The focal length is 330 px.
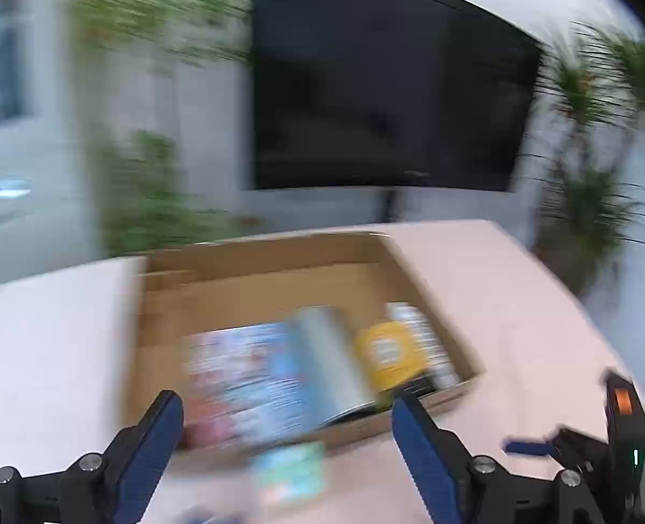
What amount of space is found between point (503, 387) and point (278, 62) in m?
0.842

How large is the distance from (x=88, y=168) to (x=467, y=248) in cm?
97.5

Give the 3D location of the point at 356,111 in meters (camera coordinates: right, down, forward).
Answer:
(0.102, -0.419, 0.851)

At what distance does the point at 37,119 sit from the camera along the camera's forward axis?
497mm

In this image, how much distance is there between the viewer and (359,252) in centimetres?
62.9

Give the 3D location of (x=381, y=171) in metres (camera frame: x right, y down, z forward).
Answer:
(0.184, -0.279, 0.982)

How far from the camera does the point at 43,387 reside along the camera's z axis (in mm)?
376

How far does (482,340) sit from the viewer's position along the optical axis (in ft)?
1.731

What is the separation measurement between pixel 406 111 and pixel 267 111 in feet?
1.316

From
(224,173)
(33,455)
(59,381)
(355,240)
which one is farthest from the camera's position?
(224,173)

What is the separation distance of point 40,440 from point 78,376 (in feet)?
0.434

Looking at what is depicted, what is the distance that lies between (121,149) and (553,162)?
5.529ft

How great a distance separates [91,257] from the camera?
0.746 m

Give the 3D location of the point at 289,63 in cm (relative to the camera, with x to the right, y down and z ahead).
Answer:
(-6.7, -50.5, 73.0)

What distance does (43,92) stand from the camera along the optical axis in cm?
46.9

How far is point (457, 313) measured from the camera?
57.6 centimetres

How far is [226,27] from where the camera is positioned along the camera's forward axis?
73.7 cm

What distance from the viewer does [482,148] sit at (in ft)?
3.342

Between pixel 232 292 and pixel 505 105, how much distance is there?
3.558ft

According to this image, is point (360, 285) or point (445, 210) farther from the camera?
point (445, 210)

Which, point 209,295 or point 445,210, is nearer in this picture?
point 209,295

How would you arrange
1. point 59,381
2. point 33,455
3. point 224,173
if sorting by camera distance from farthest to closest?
1. point 224,173
2. point 59,381
3. point 33,455

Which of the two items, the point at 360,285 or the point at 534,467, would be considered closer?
the point at 534,467
